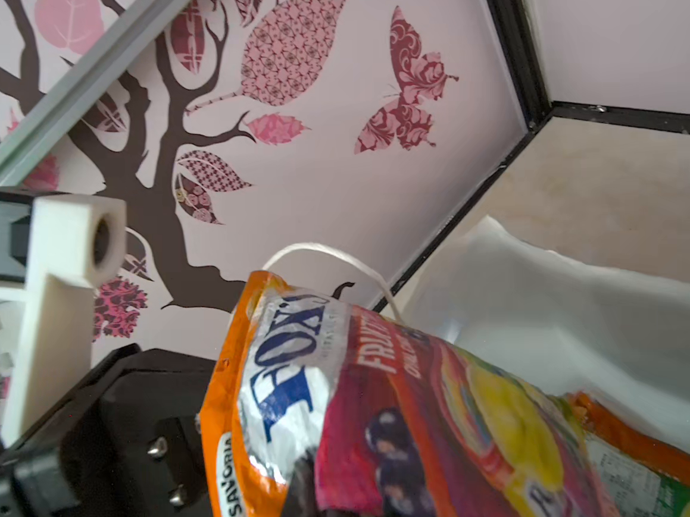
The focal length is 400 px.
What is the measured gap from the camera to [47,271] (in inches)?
5.33

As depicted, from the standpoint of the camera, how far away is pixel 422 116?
1.920 feet

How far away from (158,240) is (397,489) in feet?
1.476

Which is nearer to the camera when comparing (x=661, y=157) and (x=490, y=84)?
(x=661, y=157)

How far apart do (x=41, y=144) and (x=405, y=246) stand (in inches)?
19.43

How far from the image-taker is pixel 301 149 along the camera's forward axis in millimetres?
508

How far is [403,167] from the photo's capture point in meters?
0.600

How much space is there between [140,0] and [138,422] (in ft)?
1.180

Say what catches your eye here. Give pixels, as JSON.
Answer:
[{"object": "orange snack packet", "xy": [443, 467]}]

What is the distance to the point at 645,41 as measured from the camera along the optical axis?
498 mm

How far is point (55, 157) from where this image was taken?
0.376 metres

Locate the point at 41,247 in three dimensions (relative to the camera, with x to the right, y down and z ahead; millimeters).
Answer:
(-107, -4, 134)

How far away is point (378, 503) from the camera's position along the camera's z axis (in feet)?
0.246

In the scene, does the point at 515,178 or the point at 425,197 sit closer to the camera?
the point at 515,178

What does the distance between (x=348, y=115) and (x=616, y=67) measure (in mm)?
355

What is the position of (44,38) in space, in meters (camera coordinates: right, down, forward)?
(-0.272, -0.187, 0.339)

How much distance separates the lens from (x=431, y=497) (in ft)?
0.276
